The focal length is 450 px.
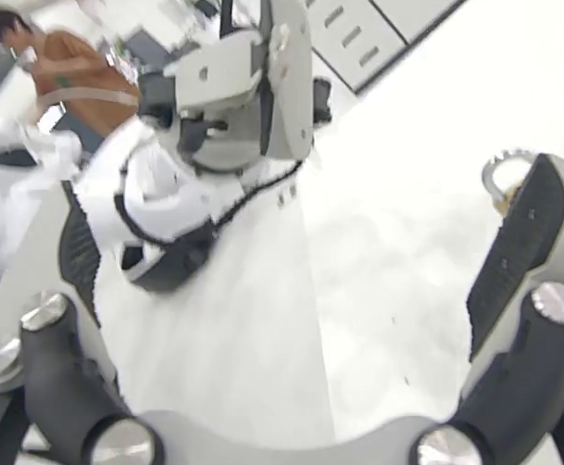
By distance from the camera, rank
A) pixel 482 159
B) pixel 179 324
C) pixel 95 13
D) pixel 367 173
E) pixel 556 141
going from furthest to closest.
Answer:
pixel 95 13 → pixel 179 324 → pixel 367 173 → pixel 482 159 → pixel 556 141

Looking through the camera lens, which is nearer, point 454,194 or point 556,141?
point 556,141

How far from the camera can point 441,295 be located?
12.96 inches

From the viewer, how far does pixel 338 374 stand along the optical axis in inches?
14.54

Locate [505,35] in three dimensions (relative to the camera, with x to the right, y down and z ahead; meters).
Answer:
(0.231, -0.198, 0.426)

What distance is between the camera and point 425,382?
304mm

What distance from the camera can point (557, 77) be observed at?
34.5 cm

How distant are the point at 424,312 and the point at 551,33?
0.905 ft

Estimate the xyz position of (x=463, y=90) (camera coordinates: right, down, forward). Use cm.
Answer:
(18.7, -14.2, 43.3)

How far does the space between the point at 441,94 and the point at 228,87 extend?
38.0cm

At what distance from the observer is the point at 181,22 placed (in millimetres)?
5905

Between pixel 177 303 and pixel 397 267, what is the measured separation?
1.984 m

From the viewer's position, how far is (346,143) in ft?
1.883

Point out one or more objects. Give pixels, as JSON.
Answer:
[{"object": "small silvery metal ring", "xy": [503, 173]}]

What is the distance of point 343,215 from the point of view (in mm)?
488

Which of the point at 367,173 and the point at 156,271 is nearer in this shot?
the point at 367,173

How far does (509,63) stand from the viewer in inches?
15.74

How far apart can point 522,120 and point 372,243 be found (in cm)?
16.2
